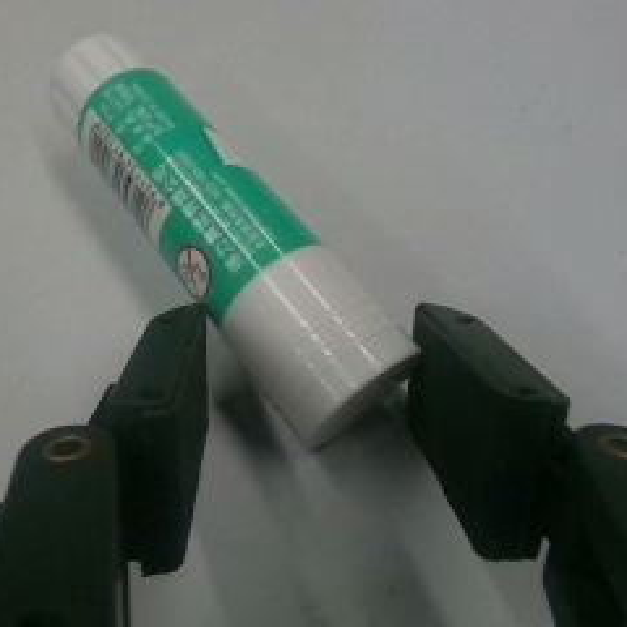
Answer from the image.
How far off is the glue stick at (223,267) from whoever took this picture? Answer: Around 3.4 in.
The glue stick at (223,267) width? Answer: Best guess: 0.8 in.
